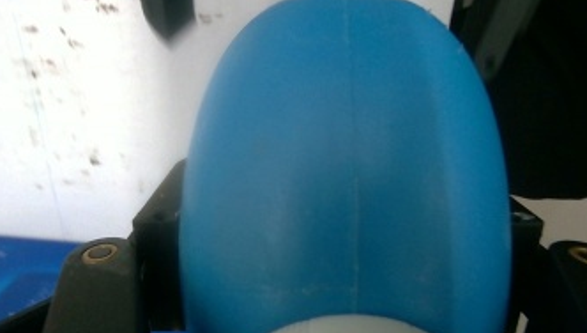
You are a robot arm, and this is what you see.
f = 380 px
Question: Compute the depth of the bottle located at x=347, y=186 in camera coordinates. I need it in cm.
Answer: 6.5 centimetres.

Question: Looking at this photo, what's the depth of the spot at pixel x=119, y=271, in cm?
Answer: 6.7 centimetres.

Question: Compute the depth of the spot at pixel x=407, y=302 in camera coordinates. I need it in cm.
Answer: 6.3 centimetres.

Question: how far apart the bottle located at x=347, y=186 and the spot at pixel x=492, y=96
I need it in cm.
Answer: 37.1 centimetres.

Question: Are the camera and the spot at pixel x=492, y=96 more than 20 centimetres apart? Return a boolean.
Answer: True

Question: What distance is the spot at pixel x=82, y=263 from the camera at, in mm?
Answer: 69 millimetres.

